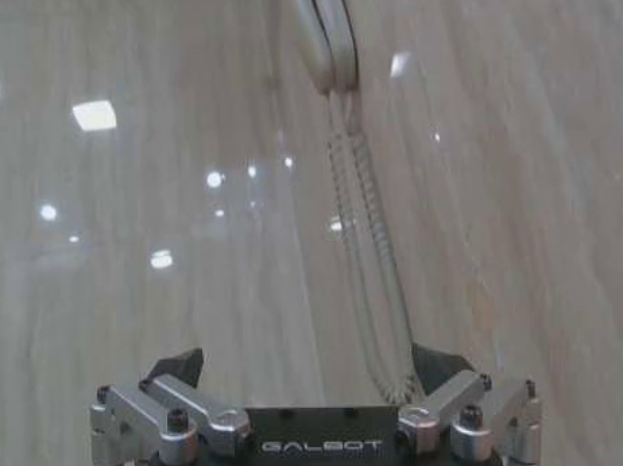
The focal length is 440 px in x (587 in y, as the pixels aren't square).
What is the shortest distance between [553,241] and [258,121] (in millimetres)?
1112

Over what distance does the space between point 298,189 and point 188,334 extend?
392 millimetres

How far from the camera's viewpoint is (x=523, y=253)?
0.262 meters

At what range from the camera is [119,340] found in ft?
3.478

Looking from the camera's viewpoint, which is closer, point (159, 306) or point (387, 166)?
point (387, 166)

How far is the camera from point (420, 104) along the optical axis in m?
0.380

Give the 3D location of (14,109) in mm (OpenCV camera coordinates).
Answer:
(-847, -264, 1194)

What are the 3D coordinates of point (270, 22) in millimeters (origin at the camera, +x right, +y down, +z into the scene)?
(-122, -478, 1307)

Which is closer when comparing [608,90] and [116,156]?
[608,90]

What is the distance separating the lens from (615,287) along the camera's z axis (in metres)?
0.202

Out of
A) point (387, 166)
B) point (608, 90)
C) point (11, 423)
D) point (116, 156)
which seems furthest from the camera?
point (116, 156)

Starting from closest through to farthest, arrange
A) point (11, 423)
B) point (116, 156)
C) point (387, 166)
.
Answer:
point (387, 166)
point (11, 423)
point (116, 156)

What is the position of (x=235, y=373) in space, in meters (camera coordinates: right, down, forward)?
(-0.187, 0.263, 1.069)

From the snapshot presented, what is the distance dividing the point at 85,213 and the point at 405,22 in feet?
3.371

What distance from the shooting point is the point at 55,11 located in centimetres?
129.4

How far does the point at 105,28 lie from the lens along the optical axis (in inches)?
51.24

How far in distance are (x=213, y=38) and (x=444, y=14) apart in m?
1.143

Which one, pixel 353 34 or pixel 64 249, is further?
pixel 64 249

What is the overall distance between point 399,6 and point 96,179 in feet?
3.366

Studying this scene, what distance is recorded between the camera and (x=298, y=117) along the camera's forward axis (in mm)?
1006

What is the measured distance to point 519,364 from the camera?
0.273 metres

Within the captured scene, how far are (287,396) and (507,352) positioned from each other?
2.711 feet

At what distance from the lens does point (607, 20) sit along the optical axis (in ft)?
0.650
